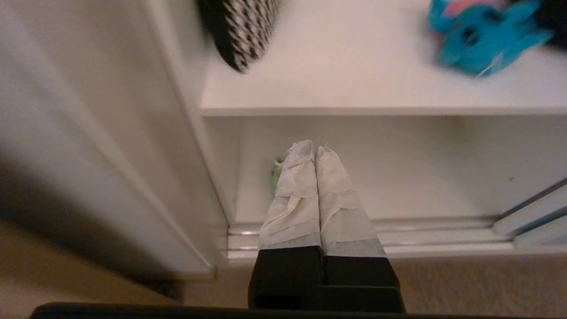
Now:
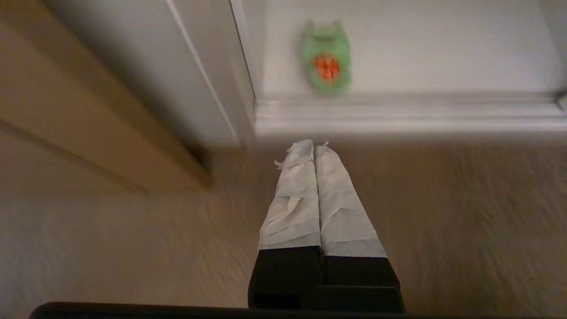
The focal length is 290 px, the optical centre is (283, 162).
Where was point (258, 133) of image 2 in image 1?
[230, 263]
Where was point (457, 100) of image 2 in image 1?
[411, 226]
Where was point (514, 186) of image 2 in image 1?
[469, 307]
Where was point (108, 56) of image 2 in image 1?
[96, 235]
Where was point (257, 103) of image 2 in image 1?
[230, 234]
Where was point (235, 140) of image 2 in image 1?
[209, 269]
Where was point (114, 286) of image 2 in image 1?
out of view
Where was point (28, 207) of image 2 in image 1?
out of view
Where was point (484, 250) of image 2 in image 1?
out of view
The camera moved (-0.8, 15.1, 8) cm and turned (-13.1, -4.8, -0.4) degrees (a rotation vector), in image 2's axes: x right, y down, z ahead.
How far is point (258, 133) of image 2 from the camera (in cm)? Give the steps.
In image 1: (230, 263)
Lens distortion: small
Corrected for the turn = (230, 263) rotated by (13.1, 4.8, 0.4) degrees = (256, 192)
Shift in y = 192 - 133 = 59 px
Pixels from centre = 192 - 162 = 30 px
Depth = (focal length × move down - pixels from centre × move ahead) / shift = (290 × 15.1 - 30 × 8) / 59 = (4379 - 240) / 59 = 4139 / 59 = 70.2 cm
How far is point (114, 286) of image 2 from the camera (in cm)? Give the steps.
In image 1: out of view, so can't triangulate
Depth ≈ 66.1 cm
